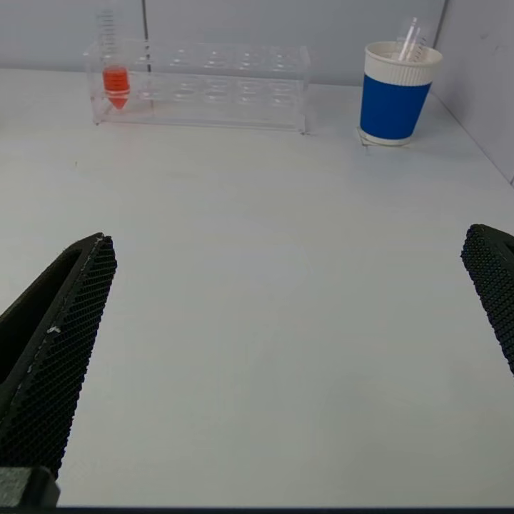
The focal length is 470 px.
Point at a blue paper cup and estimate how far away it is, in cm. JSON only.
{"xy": [397, 81], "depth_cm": 45.3}
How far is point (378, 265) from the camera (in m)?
0.342
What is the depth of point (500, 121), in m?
0.474
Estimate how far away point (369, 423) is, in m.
0.240
